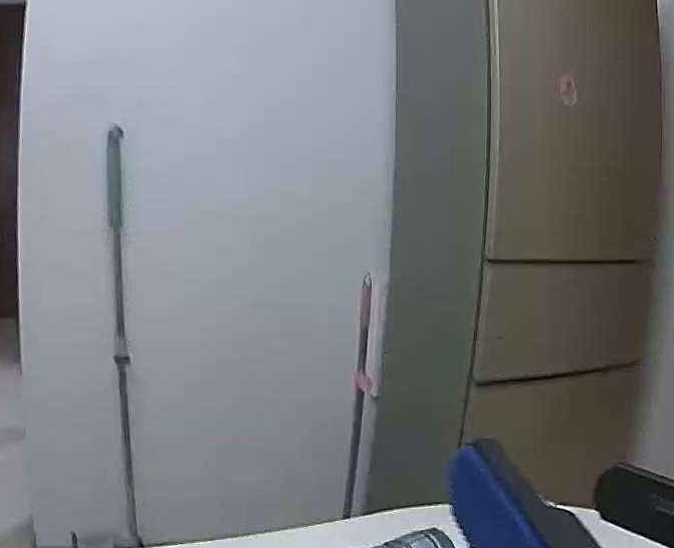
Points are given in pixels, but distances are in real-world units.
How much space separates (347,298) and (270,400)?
337 mm

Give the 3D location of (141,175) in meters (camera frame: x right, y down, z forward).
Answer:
(-0.461, -0.236, 1.403)

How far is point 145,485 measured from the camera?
1.52 meters

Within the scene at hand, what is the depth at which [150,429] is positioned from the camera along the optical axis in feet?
4.92

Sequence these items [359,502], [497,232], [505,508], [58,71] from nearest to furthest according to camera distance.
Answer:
[505,508], [497,232], [58,71], [359,502]

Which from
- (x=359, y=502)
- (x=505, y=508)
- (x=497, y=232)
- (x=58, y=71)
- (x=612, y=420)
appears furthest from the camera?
(x=359, y=502)

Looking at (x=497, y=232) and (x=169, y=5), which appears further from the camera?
(x=169, y=5)

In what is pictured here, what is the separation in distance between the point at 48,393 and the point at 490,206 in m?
1.12

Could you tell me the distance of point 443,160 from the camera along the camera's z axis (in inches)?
53.62

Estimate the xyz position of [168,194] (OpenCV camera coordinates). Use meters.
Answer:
(-0.401, -0.192, 1.434)

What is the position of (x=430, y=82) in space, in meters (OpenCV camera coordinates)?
(0.231, -0.443, 1.401)

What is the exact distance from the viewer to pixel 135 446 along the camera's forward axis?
1.49 metres

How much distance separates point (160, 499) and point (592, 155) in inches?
53.82

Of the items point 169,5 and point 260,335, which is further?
point 260,335

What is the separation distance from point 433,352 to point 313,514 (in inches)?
25.94

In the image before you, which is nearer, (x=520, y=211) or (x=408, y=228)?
(x=520, y=211)

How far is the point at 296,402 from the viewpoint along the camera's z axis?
64.33 inches

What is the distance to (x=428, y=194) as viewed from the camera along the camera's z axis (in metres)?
1.45

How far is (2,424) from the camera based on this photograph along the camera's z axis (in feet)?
7.59

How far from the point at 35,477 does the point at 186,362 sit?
0.51m

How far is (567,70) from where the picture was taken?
3.912 feet

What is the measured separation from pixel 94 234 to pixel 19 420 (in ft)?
4.84

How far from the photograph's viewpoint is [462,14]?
1235 millimetres
